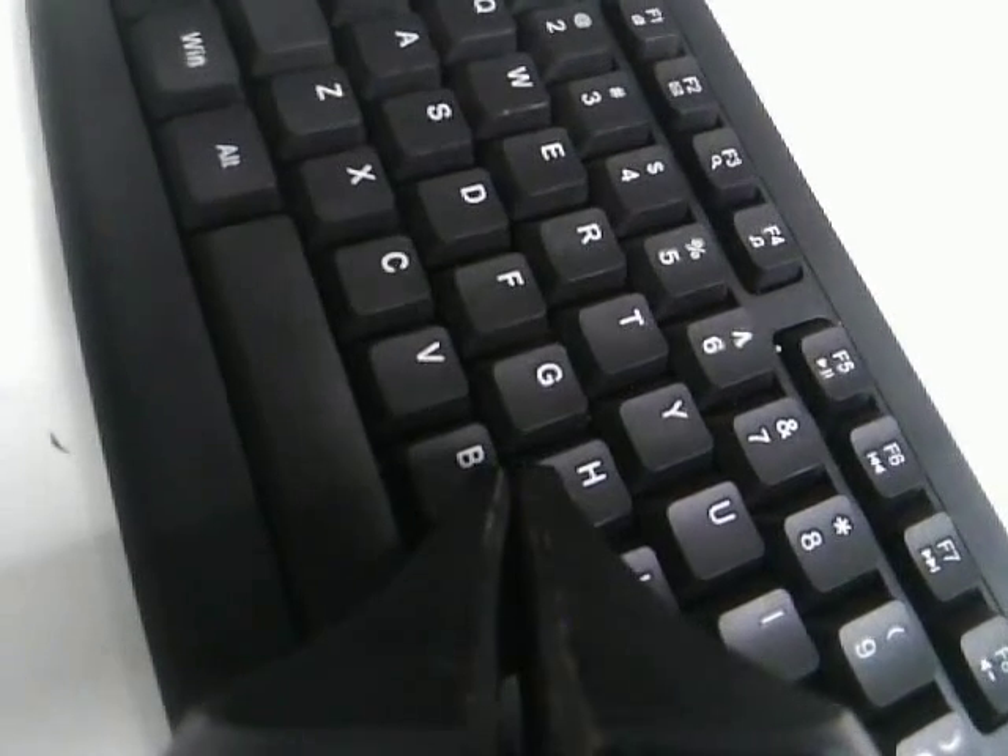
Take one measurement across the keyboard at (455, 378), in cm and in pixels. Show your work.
True span: about 15.2 cm
Endpoints: (90, 378), (915, 378)
Span in the image = 915 - 90 = 825 px
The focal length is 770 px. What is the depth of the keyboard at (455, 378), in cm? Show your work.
Depth = focal length * true span / span in the image = 770 * 15.2 / 825 = 14.2 cm
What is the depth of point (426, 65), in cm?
15.6
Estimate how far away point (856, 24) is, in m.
0.216
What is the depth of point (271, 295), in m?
0.133
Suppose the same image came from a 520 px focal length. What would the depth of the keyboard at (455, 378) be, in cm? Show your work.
Depth = focal length * true span / span in the image = 520 * 15.2 / 825 = 9.6 cm
